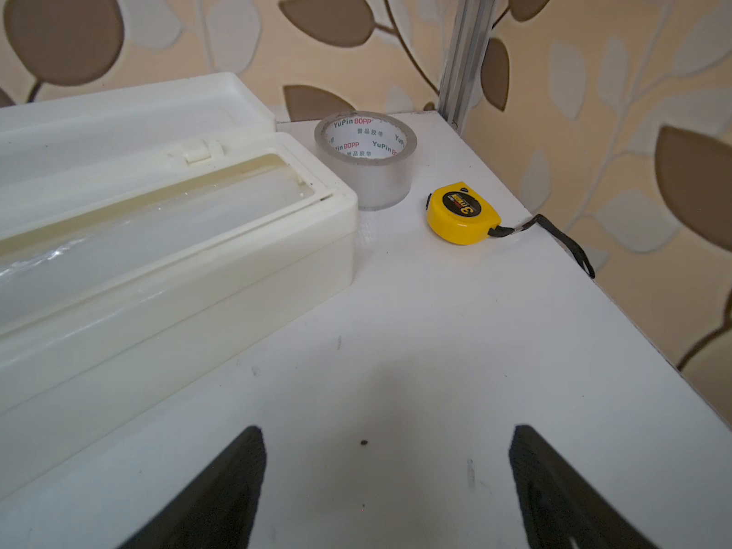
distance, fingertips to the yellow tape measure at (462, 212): 217 mm
